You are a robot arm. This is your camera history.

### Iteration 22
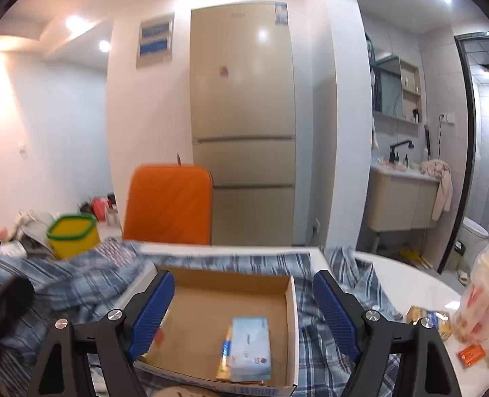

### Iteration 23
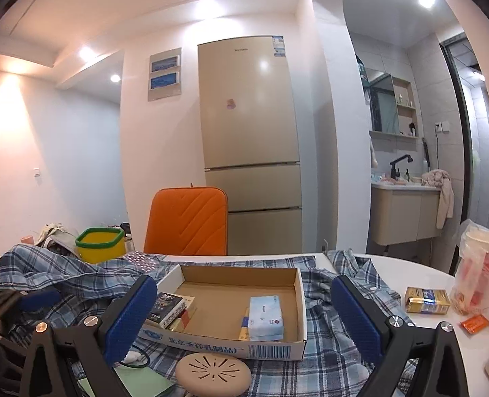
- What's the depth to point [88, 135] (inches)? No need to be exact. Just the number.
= 93
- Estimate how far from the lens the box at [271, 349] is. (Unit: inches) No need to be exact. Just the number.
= 7
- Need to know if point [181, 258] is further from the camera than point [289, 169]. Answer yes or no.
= No
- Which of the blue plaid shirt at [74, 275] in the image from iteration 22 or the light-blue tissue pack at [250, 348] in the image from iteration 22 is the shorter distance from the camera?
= light-blue tissue pack
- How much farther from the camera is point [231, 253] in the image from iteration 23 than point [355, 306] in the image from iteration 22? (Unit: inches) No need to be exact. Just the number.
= 44
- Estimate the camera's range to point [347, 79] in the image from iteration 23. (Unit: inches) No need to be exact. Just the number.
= 41
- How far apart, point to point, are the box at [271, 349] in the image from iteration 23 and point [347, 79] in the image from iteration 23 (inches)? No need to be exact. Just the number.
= 56
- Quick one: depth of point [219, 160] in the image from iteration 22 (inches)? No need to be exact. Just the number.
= 40
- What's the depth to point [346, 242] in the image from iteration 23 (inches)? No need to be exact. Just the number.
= 48
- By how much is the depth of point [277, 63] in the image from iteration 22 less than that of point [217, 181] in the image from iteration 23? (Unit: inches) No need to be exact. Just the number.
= 10
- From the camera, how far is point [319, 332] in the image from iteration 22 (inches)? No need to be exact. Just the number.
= 9
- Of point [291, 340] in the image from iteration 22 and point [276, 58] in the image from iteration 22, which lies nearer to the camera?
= point [291, 340] in the image from iteration 22
